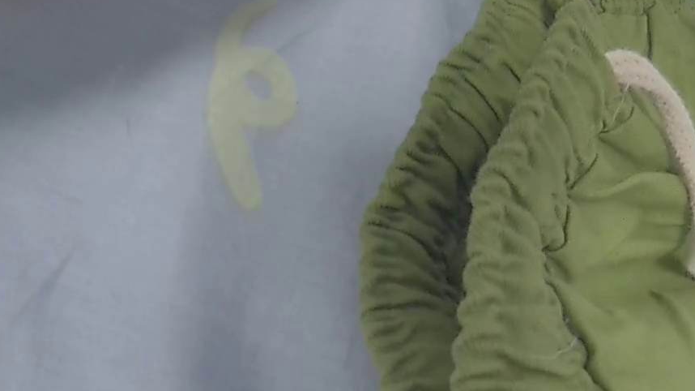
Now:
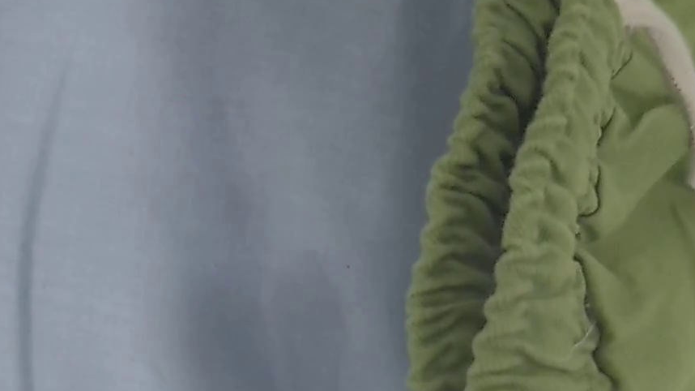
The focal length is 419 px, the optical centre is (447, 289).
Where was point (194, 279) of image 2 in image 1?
out of view
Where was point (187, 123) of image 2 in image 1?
out of view
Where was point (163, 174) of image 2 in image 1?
out of view
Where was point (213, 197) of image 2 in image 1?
out of view
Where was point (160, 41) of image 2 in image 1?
out of view
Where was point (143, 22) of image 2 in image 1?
out of view
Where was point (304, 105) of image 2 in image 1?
out of view
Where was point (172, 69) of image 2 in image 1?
out of view
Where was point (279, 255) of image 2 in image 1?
out of view
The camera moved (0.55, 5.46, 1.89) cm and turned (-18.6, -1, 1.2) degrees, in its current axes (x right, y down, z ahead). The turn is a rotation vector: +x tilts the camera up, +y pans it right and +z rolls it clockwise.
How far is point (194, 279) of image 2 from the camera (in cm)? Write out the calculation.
In image 1: out of view, so can't triangulate
Depth by eye ≈ 8.5 cm
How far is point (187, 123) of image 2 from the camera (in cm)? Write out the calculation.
In image 1: out of view, so can't triangulate
Depth by eye ≈ 7.8 cm
